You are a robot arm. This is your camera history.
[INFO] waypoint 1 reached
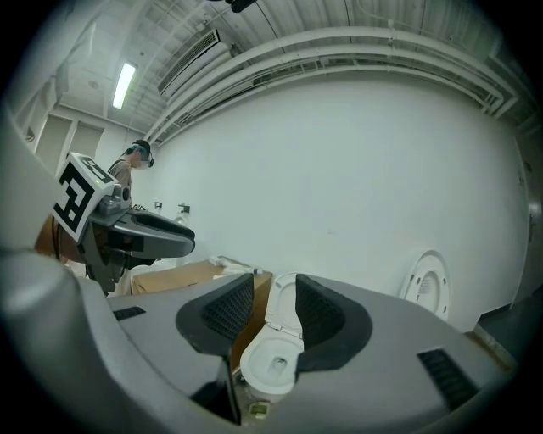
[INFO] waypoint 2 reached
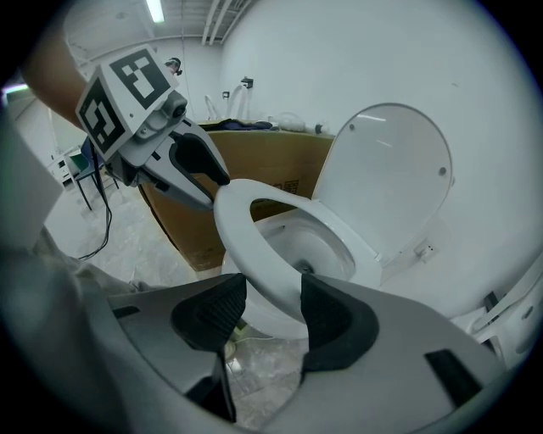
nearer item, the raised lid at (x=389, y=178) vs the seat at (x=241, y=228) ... the seat
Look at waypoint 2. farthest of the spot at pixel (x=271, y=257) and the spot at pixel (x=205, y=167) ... the spot at pixel (x=205, y=167)
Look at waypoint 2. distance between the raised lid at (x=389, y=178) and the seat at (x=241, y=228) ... 38.0 centimeters
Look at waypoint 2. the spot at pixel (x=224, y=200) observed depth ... 14.4 centimeters
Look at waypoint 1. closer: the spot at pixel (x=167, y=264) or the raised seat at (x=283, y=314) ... the raised seat at (x=283, y=314)
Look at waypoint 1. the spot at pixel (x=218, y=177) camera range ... 136.2 centimeters
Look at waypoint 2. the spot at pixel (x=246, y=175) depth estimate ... 41.8 centimeters
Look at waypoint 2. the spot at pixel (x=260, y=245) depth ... 12.7 centimeters
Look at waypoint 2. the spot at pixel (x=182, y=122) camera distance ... 13.3 centimeters
